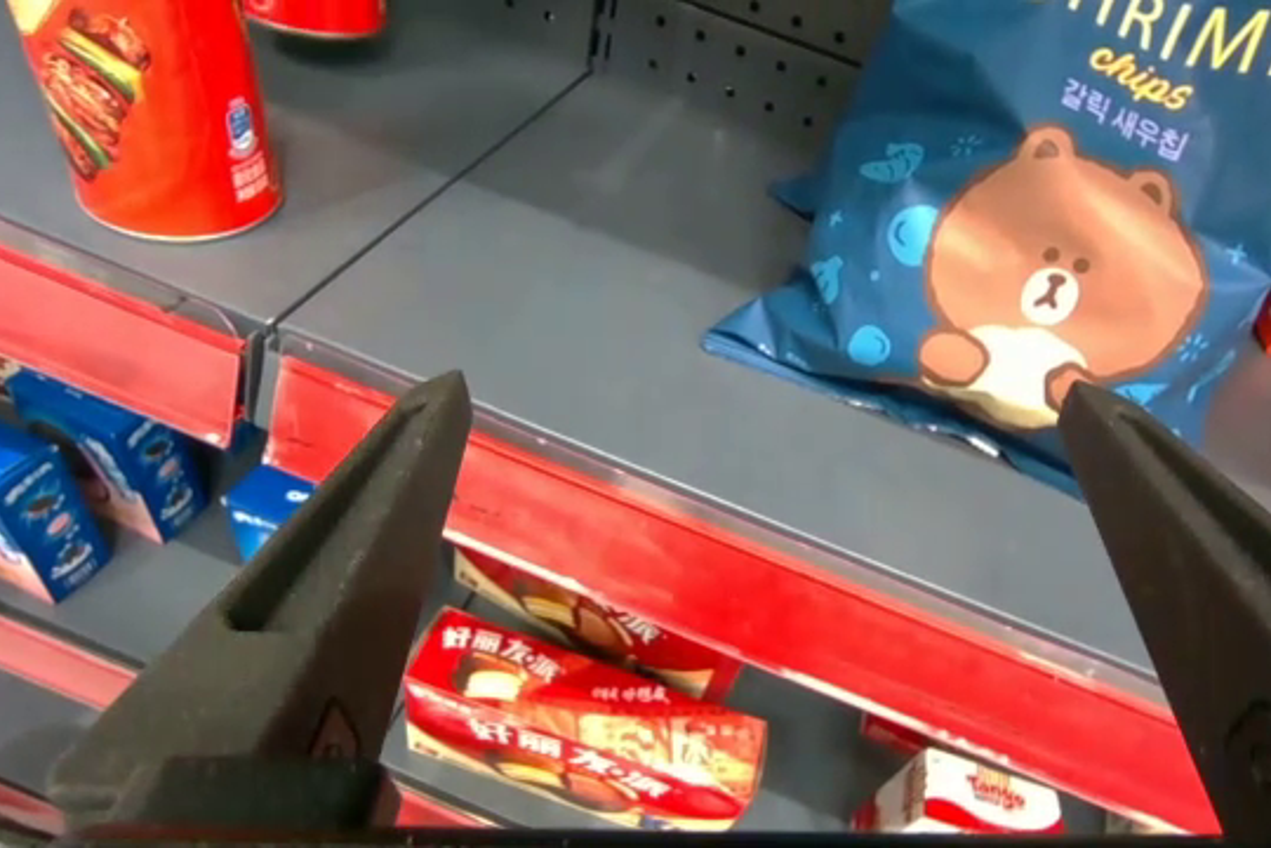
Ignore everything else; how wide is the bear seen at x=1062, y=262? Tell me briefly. Just about 0.095 m.
